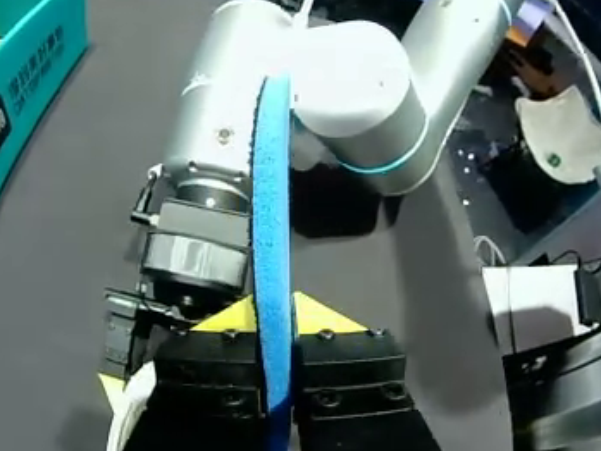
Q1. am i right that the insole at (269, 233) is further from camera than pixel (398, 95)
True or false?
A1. False

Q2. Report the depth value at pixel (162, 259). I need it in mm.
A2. Close to 200 millimetres.

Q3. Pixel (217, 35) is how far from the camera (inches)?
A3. About 11.2 inches from the camera.

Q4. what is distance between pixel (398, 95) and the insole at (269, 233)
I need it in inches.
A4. Around 7.8 inches, point to point.

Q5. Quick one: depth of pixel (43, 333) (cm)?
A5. 26.8 centimetres, roughly.

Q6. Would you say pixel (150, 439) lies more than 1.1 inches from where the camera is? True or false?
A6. True

